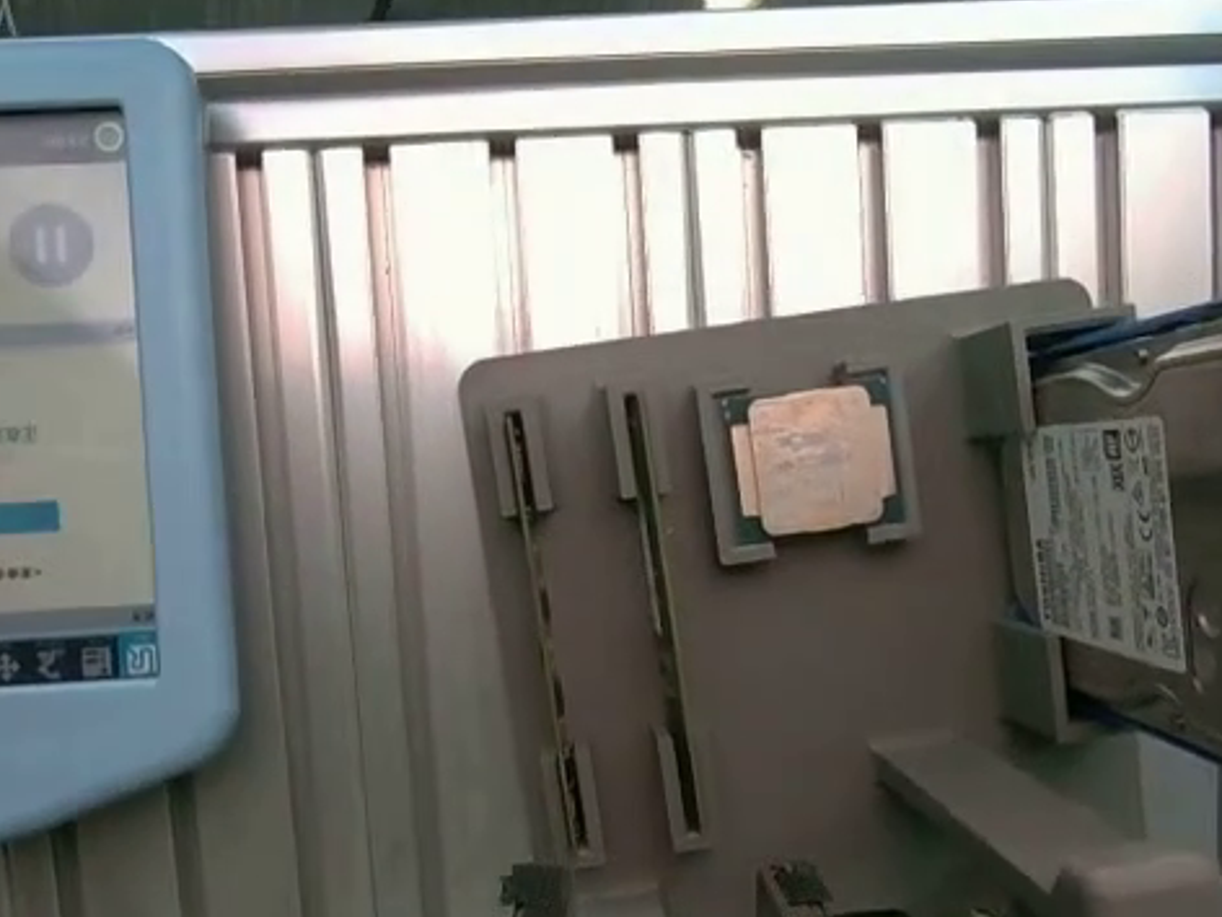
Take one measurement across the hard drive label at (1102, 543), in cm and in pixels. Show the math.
Actual size: about 6.0 cm
Edge pixels: (1091, 427), (1114, 651)
Size in the image = sqrt((1114 - 1091)^2 + (651 - 427)^2) = 225 px
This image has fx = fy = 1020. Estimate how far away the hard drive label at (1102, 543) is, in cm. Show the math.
Distance from the camera = focal length * actual size / size in the image = 1020 * 6.0 / 225 = 27.2 cm
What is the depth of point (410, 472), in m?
0.329
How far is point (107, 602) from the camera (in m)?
0.293
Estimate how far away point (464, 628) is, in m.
0.332
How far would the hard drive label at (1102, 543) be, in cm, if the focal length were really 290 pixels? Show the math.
Distance from the camera = focal length * actual size / size in the image = 290 * 6.0 / 225 = 7.7 cm
